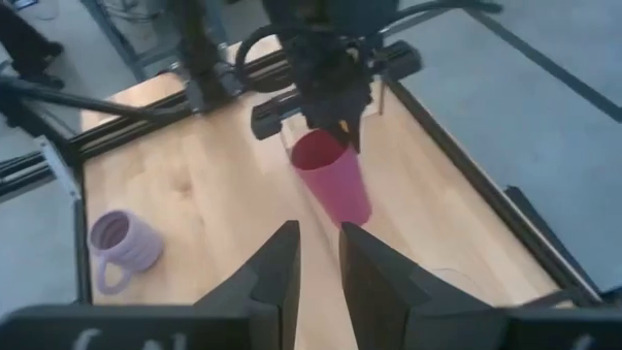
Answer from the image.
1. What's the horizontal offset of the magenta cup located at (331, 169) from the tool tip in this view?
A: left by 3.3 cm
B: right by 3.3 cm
B
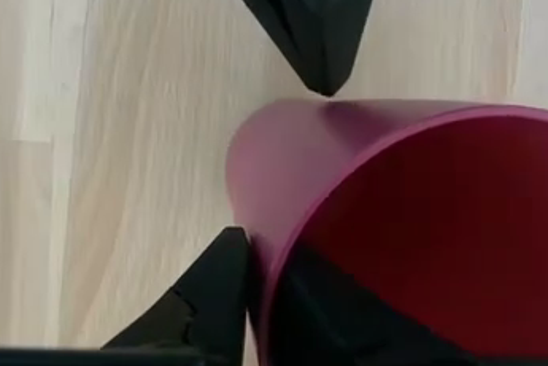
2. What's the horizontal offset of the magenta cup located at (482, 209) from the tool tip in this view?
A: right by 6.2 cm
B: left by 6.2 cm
A
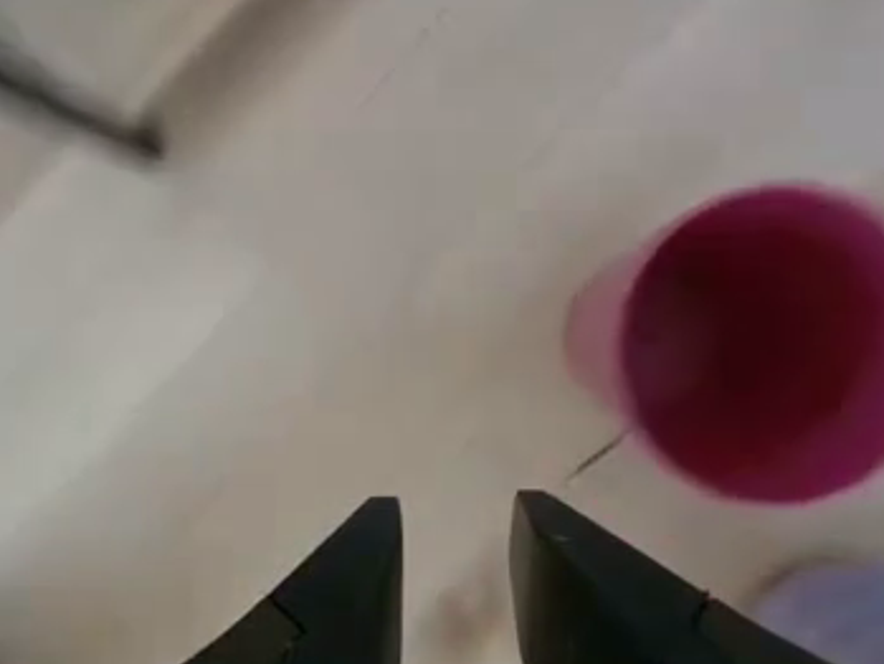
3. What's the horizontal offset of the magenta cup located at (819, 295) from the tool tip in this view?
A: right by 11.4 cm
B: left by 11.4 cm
A
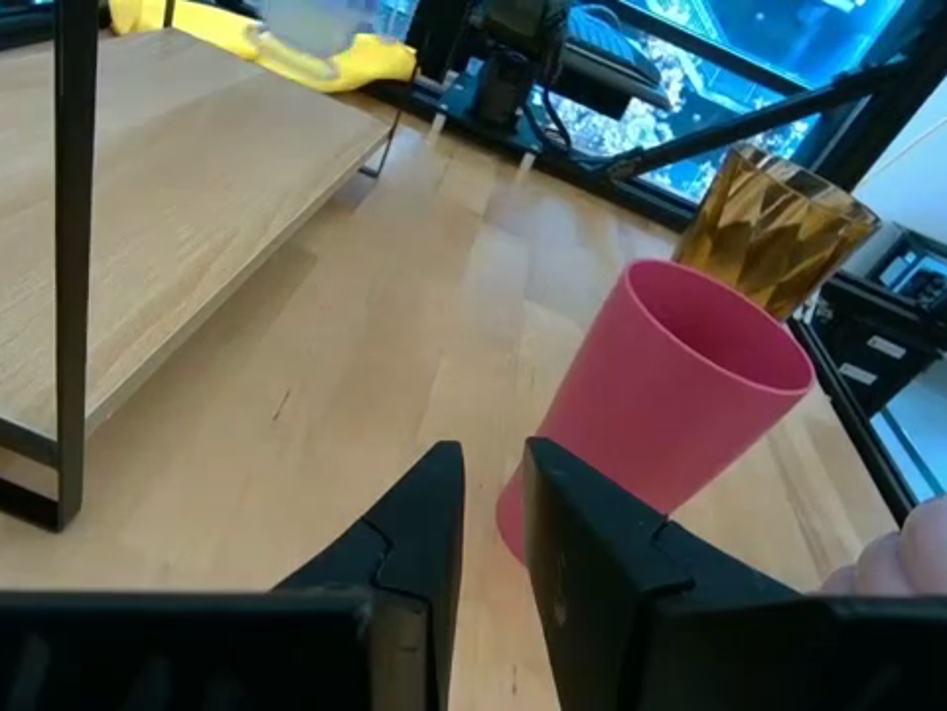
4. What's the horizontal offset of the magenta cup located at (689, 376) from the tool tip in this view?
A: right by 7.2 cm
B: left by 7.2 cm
A
